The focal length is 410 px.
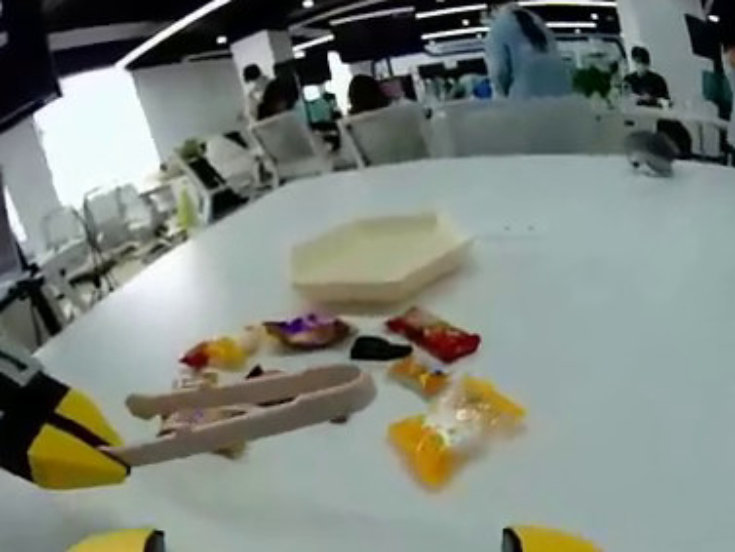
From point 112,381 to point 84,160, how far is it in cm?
505.5

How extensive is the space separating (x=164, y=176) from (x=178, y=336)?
4264mm

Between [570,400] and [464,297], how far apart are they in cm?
16.4

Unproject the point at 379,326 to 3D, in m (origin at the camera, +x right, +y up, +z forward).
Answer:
(0.011, -0.045, 0.367)

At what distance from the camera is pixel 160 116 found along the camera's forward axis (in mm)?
4918

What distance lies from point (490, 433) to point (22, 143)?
17.483ft

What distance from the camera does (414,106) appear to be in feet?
5.959

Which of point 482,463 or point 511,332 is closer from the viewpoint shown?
point 482,463

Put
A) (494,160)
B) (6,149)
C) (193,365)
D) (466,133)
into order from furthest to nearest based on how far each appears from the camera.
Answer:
(6,149) > (466,133) > (494,160) > (193,365)

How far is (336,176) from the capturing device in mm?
1173

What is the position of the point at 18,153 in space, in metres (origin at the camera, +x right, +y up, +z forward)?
(-3.860, 1.620, 3.296)

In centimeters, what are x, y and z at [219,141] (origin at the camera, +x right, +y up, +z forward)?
(-123.5, 119.5, 326.5)

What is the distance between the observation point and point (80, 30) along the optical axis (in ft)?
9.709

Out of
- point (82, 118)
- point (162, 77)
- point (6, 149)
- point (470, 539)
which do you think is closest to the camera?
point (470, 539)

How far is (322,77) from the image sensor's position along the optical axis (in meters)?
3.634

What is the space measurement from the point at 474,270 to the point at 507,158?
660mm

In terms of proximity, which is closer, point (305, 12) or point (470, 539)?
point (470, 539)

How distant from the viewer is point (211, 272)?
0.622 metres

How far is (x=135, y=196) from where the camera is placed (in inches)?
150.94

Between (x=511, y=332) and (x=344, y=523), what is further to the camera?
(x=511, y=332)

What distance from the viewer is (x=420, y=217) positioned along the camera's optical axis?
53.4cm

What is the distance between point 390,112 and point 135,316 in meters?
1.644

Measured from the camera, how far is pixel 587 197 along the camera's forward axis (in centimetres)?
60.4
